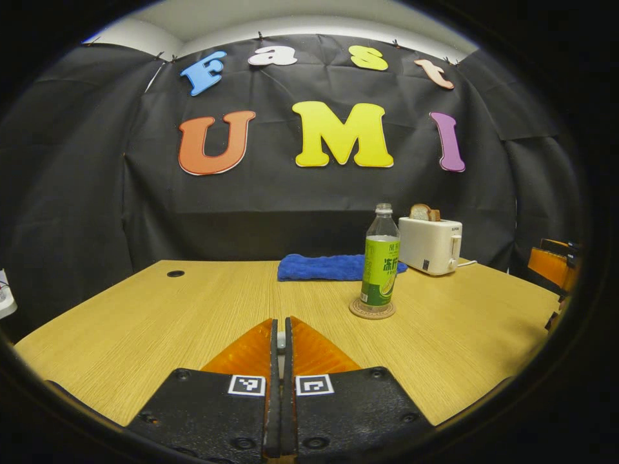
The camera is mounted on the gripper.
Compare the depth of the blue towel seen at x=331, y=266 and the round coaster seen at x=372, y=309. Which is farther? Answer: blue towel
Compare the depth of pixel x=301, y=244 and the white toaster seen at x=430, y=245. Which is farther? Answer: pixel x=301, y=244
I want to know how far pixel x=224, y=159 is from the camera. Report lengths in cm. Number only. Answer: 61.9
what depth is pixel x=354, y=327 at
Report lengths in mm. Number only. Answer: 277
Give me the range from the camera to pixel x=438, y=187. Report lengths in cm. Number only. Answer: 66.5
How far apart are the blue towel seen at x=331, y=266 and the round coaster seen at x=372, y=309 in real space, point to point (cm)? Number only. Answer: 21.7
